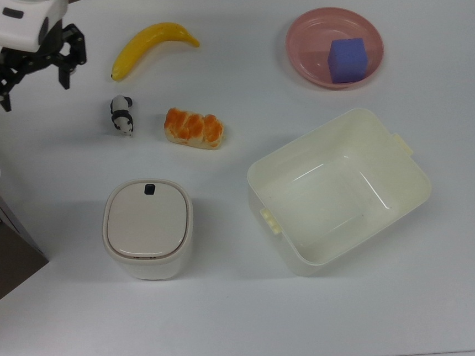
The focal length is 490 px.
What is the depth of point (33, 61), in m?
0.65
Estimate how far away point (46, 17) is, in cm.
54.9
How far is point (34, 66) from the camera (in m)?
0.67
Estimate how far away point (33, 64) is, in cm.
65.1
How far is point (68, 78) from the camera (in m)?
0.74
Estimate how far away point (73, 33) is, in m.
0.68
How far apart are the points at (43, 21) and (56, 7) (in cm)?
2.7
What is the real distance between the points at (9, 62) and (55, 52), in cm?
6.5
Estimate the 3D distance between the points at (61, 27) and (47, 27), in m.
0.06
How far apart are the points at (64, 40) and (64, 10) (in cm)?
9.0
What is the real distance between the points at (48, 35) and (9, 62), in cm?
7.2
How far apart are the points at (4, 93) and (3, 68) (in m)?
0.03
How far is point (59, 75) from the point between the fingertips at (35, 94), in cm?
4.6
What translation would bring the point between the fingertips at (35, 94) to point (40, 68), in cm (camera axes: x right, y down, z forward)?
2.7, -2.9, -5.3
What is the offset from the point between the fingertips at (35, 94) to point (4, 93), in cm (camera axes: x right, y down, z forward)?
-1.6, 0.7, -6.6
